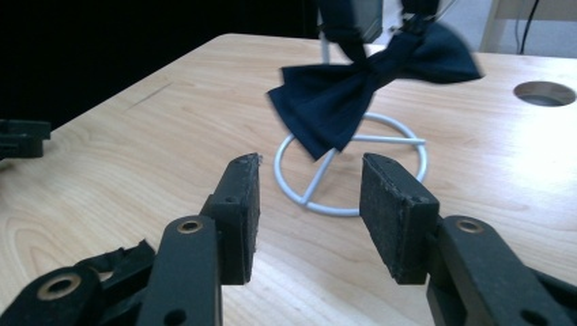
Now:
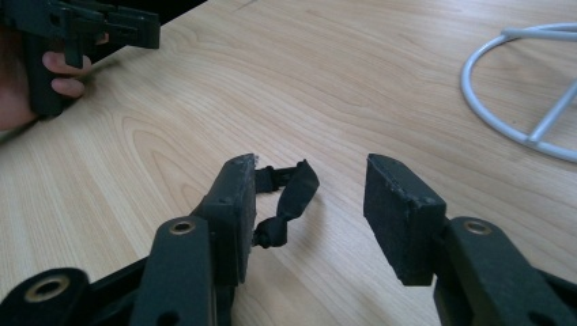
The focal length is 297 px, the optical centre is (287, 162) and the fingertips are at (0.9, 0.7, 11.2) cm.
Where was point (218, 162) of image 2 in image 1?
[87, 247]
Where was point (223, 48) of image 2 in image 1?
[110, 145]
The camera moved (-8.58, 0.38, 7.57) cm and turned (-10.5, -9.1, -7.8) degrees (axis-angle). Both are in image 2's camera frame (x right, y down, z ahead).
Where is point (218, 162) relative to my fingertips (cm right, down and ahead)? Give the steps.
In image 1: (87, 247)
Lens distortion: small
With the camera's turn undone = (87, 247) rotated by (10.5, 9.1, 7.8) degrees = (148, 164)
Parallax in x = 148 - 218 = -70 px
Pixels from centre = 148 - 287 = -139 px
Depth = (focal length × move right - pixels from centre × move ahead) / parallax = (297 × (-8.58) - (-139) × 7.57) / (-70) = (-2548.26 - (-1052.23)) / (-70) = -1496.03 / (-70) = 21.4 cm
Right of the camera = (x - centre x) × depth / focal length = (218 - 287) × 21.4 / 297 = -5.0 cm
Down from the camera = (y - centre y) × depth / focal length = (162 - 162) × 21.4 / 297 = 0.0 cm
Offset = (right, down, depth) - fingertips = (-5.0, 0.0, 21.4) - (0.9, 0.7, 11.2) = (-5.9, -0.7, 10.2) cm
Between the fingers? no
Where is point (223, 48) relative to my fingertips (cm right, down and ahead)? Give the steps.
In image 1: (110, 145)
Lens distortion: small
With the camera's turn undone = (110, 145) rotated by (10.5, 9.1, 7.8) degrees = (171, 73)
Parallax in x = 171 - 223 = -52 px
Pixels from centre = 171 - 287 = -116 px
Depth = (focal length × move right - pixels from centre × move ahead) / parallax = (297 × (-8.58) - (-116) × 7.57) / (-52) = (-2548.26 - (-878.12)) / (-52) = -1670.14 / (-52) = 32.1 cm
Right of the camera ≈ -7.0 cm
Down from the camera ≈ -12.5 cm
Offset = (right, down, depth) - fingertips = (-7.0, -12.5, 32.1) - (0.9, 0.7, 11.2) = (-7.9, -13.2, 20.9) cm
Between the fingers? no
